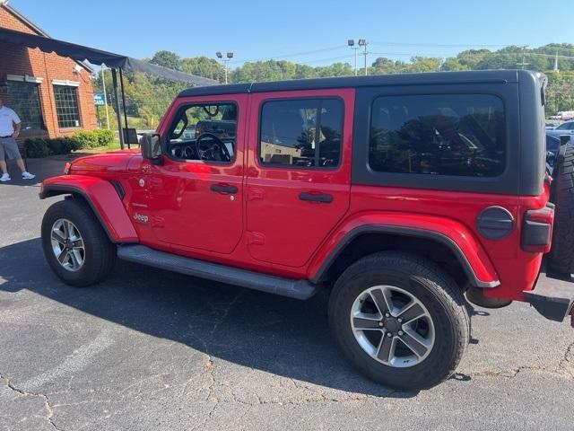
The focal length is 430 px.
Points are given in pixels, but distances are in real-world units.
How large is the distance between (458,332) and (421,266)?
431 millimetres

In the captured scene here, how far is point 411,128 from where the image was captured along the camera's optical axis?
105 inches

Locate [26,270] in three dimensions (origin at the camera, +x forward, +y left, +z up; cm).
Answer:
(468, 282, -60)

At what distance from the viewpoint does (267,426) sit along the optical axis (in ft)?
7.95

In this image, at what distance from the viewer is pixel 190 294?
4066mm

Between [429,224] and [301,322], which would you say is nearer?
[429,224]

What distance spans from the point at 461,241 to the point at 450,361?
73 cm

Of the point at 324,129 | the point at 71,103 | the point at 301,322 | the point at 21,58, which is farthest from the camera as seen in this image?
the point at 71,103

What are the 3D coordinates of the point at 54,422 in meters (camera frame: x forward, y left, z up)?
(2.44, 1.31, -1.17)

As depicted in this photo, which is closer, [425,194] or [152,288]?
[425,194]

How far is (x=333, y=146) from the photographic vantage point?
9.50ft

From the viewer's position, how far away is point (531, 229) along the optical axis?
2330 millimetres

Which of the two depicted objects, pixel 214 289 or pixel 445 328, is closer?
pixel 445 328

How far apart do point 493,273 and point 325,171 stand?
1203mm

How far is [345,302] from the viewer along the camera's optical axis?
9.20 feet

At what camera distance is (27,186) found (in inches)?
376

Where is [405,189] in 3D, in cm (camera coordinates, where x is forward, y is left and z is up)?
(264, -73, 16)

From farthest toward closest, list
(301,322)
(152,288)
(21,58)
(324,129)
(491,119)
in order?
(21,58), (152,288), (301,322), (324,129), (491,119)

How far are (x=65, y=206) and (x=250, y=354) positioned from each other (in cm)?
237

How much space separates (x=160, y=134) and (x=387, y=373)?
2.60 meters

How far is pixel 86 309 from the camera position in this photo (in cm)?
378

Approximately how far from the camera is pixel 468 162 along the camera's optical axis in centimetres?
250

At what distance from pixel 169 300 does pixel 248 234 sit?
1228 millimetres
